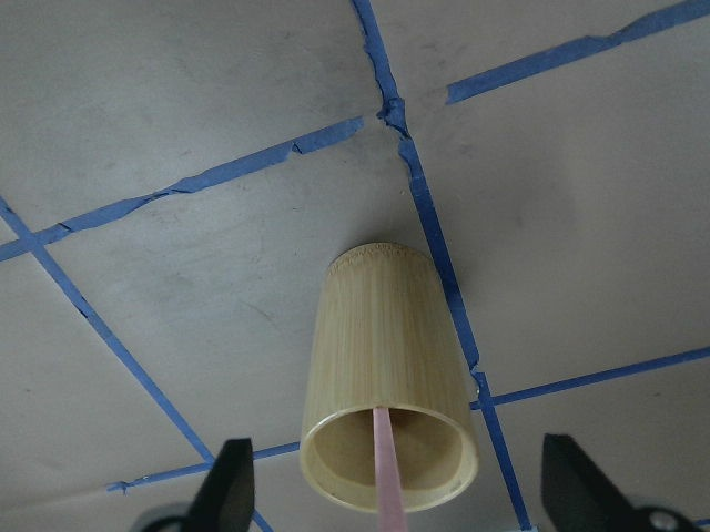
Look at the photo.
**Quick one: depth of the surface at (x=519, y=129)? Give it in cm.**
27.5cm

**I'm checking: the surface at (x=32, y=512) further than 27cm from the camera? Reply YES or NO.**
YES

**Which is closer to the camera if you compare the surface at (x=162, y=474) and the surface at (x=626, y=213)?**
the surface at (x=626, y=213)

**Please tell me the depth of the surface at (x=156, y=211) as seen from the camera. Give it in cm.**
30.5cm

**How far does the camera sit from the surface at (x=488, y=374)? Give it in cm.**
38.0cm

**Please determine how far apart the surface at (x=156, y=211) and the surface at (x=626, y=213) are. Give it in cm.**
27.8cm

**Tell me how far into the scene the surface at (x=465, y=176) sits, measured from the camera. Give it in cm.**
29.1cm

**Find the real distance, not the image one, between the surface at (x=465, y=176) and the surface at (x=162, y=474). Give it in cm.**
37.1cm

